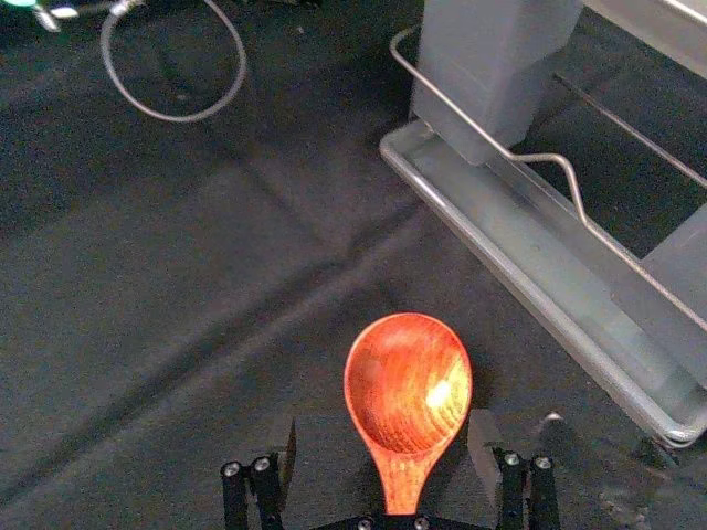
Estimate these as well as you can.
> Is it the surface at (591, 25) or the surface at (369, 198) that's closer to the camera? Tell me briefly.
The surface at (369, 198) is closest.
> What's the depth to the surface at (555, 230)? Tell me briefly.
The depth is 26.4 centimeters.
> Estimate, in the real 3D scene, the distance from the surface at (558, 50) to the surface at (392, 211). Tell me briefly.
They're about 12.6 centimeters apart.
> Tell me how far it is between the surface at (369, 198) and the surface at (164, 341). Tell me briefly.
Around 15.2 centimeters.
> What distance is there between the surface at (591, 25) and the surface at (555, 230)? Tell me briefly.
22.5 centimeters or so.
